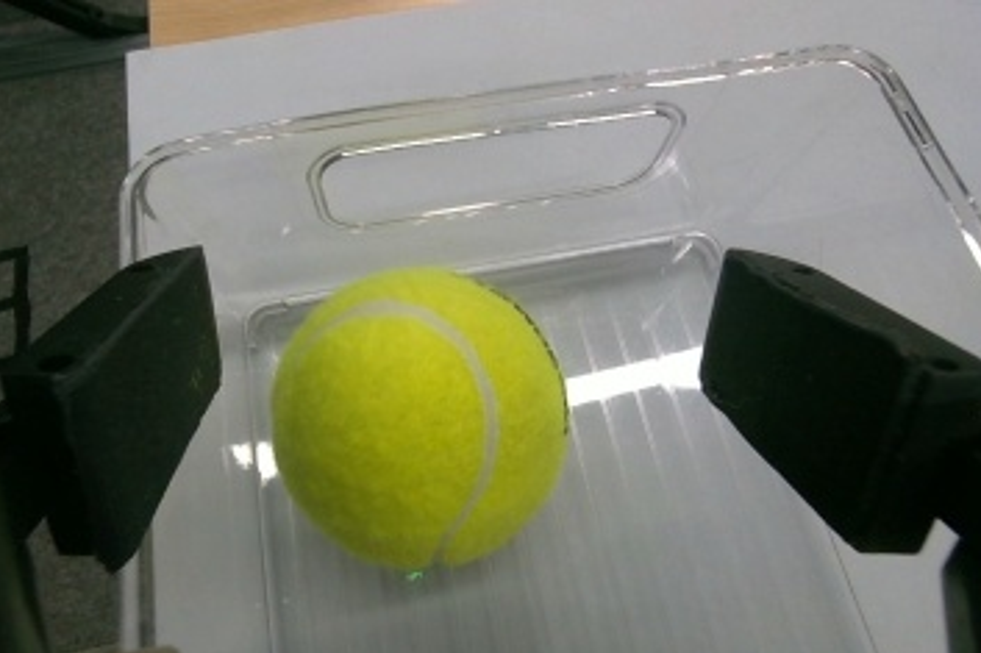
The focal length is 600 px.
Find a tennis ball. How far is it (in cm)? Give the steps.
Position in the image: (421, 412)
Opposite edges: (419, 270), (419, 568)
Span in the image = 568 - 270 = 298 px
True span ≈ 5.9 cm
Distance from the camera = focal length * true span / span in the image = 600 * 5.9 / 298 = 11.9 cm
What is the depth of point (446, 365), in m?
0.110
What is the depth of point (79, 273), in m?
0.938
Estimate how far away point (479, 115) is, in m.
0.126
